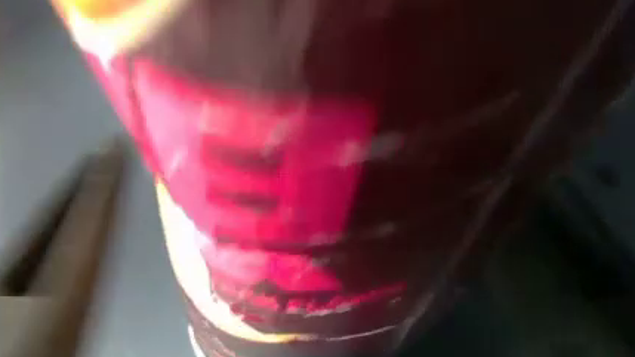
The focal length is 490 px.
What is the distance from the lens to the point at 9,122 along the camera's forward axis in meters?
0.20

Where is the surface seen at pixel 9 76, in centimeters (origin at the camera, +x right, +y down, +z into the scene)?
(-14.2, -4.7, 20.6)

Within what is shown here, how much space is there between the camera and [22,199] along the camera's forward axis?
18.0 centimetres

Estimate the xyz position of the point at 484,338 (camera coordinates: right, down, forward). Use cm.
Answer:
(5.2, 5.0, 15.9)

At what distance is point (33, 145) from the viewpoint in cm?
19.2

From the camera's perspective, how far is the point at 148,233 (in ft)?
0.59

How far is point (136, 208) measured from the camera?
18.3 centimetres

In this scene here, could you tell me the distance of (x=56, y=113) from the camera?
200 mm

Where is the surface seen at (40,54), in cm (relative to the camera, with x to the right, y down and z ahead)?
(-13.1, -5.9, 21.3)

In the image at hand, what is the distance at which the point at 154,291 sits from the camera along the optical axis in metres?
0.17

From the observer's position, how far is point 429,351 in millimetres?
159

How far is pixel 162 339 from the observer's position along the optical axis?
16.1 cm
